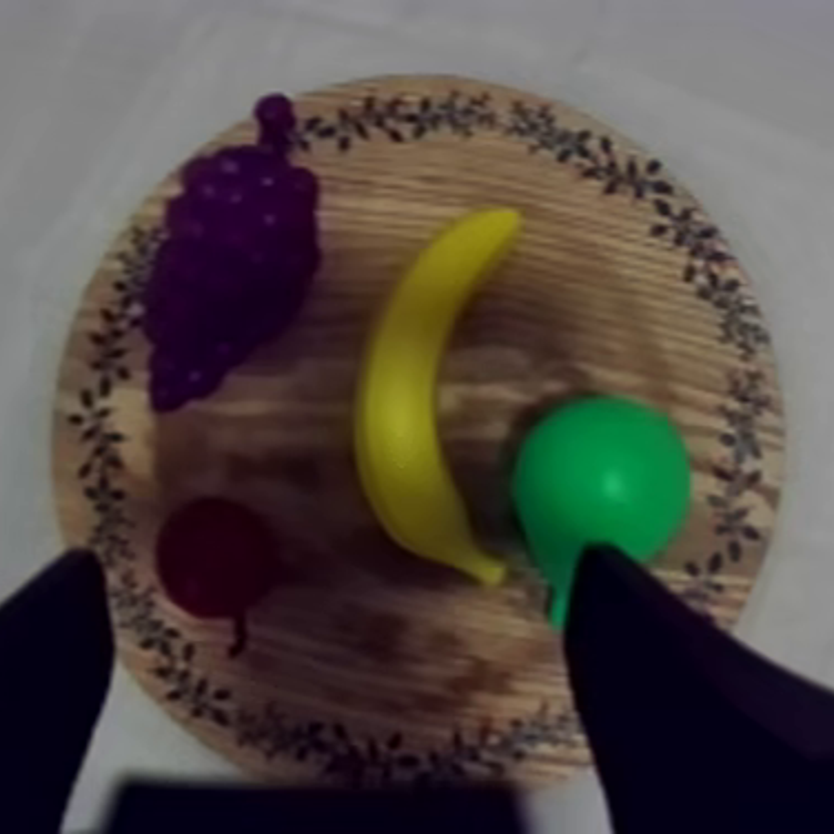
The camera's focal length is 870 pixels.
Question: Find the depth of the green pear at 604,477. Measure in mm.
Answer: 288 millimeters, roughly.

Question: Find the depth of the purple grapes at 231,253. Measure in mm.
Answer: 310 millimeters, roughly.

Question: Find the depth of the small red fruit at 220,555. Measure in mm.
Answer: 318 millimeters, roughly.

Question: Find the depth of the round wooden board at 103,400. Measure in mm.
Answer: 357 millimeters, roughly.

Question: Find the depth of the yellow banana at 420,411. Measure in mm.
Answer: 320 millimeters, roughly.

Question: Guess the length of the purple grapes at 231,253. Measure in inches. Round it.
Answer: Probably 5 inches.

